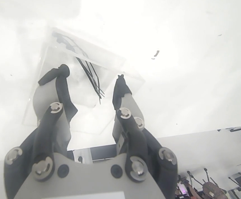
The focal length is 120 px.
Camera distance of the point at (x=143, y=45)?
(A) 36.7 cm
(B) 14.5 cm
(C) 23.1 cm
B
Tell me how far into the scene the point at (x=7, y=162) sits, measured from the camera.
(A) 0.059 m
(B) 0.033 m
A
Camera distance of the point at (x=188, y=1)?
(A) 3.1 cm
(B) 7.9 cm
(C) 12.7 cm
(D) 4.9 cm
C
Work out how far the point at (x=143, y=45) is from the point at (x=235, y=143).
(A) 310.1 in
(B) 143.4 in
B
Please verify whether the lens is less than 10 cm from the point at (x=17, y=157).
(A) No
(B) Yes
B
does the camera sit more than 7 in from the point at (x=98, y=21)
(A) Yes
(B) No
B
